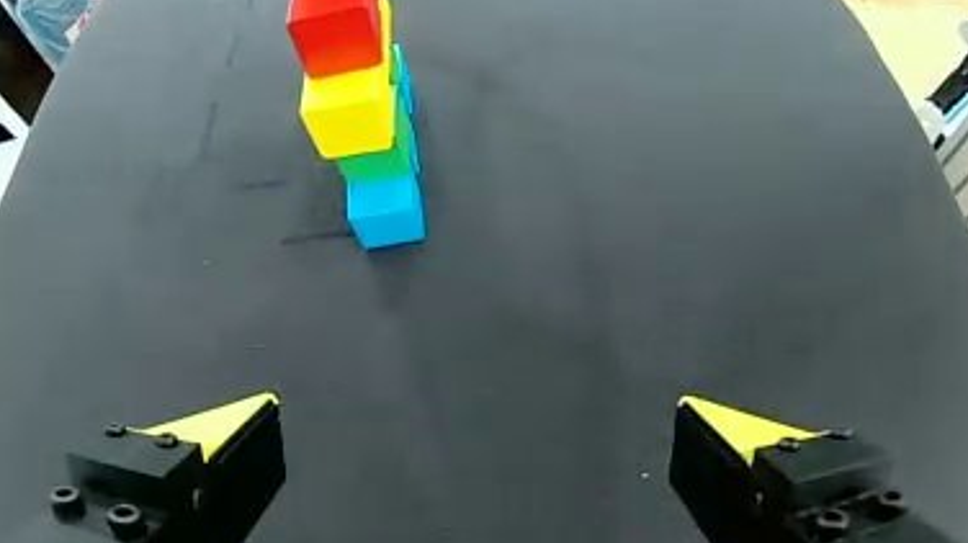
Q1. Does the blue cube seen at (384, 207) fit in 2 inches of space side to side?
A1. Yes

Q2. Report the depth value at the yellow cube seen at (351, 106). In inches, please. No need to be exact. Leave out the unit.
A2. 8

